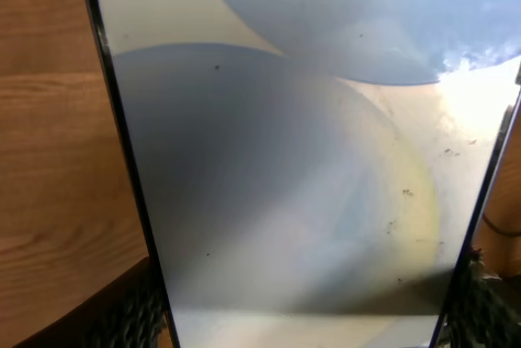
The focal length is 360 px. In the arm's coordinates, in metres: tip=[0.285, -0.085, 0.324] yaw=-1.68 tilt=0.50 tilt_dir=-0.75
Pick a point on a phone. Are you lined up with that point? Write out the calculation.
Phone: at (318, 73)
Spot straight below the gripper: (290, 277)
Offset right in the image: about -0.004 m
Offset up in the image: about 0.049 m
Image right, in the arm's axes = (cos(yaw), sin(yaw)) = (cos(-1.68), sin(-1.68)) = (-0.109, -0.994)
Image up, in the arm's axes = (-sin(yaw), cos(yaw)) = (0.994, -0.109)
Move = offset right * image right + offset up * image up = -0.004 * (-0.109, -0.994) + 0.049 * (0.994, -0.109) = (0.049, -0.001) m
Goal = tip + move = (0.285, -0.085) + (0.049, -0.001) = (0.334, -0.086) m
Length of the move = sqrt(0.049^2 + (-0.001)^2) = 0.049 m
Lined up (within 0.02 m)? 0.049 >= 0.02, so no
